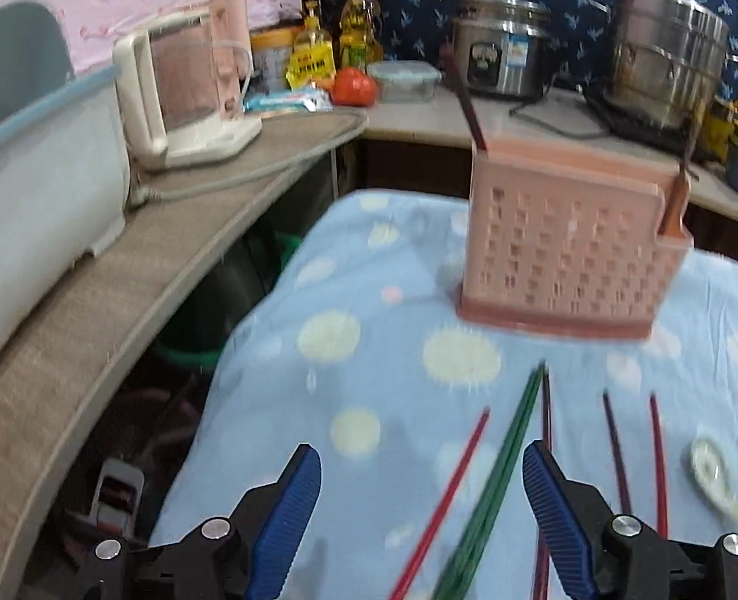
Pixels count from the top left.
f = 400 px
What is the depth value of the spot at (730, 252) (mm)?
616 mm.
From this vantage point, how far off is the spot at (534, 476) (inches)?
3.8 in.
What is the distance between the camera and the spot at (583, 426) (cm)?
24.2 cm.
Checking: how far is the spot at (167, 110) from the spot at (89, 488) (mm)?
597 mm.
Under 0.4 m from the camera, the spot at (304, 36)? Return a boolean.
False
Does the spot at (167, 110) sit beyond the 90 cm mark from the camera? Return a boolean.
False
